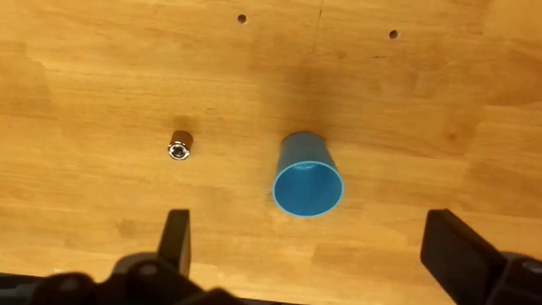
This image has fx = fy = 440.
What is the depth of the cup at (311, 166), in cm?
51.3
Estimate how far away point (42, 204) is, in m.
0.643
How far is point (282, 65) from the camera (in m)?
0.487
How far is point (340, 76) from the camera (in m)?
0.488
